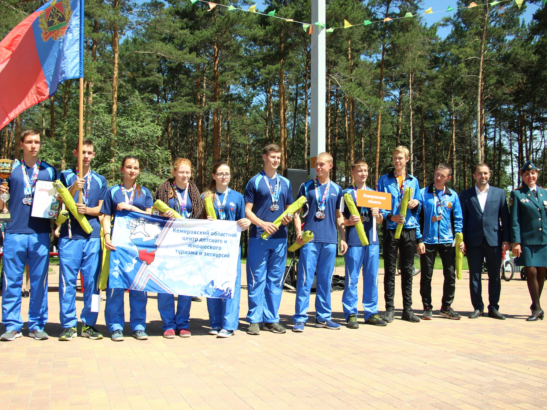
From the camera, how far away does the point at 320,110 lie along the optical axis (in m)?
9.23

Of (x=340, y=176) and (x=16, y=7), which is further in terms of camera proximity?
(x=340, y=176)

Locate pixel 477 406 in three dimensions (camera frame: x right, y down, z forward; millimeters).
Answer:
(1439, 1428, 3392)

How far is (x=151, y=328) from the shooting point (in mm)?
6031

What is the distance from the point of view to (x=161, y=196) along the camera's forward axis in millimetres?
5644

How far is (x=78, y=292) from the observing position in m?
9.69

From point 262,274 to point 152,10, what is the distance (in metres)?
23.5

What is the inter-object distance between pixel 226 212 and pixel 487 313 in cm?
453

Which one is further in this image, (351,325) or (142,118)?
(142,118)

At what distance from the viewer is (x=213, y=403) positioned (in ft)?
11.2

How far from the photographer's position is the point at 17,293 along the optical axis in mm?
5287

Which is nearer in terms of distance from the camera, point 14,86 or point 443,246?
point 14,86

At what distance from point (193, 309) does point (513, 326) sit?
4.73 metres

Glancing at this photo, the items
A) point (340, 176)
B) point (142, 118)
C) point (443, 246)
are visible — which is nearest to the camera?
point (443, 246)

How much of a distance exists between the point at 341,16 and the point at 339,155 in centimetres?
2151

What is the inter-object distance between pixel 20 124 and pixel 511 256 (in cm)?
2741

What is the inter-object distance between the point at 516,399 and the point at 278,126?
137ft

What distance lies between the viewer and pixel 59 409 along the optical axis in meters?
3.27

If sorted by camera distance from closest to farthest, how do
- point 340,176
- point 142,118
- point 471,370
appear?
point 471,370 < point 142,118 < point 340,176

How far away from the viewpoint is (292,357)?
15.4ft

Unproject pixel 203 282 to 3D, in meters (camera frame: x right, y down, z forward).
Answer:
(-0.82, 0.91, 5.60)

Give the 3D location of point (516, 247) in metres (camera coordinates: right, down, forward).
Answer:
(3.56, 0.62, 7.05)

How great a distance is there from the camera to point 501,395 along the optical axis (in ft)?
11.9
